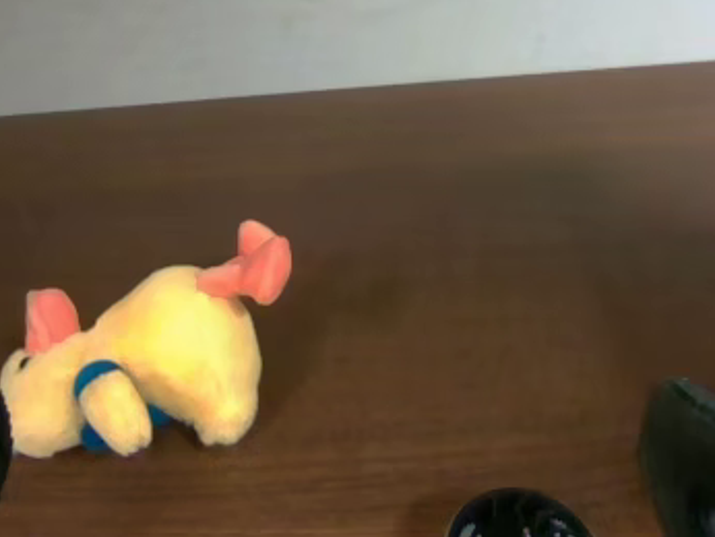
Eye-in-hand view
[request] Along the line the hand is pointing, how far ahead of the fingertips does the plush animal at (x=164, y=364) lie?
Options: 15 cm | 32 cm | 10 cm | 22 cm
[reply] 15 cm
[request] Which way must you shift to be aligned with the plush animal at (x=164, y=364): left or right?
Options: right | left
[reply] left
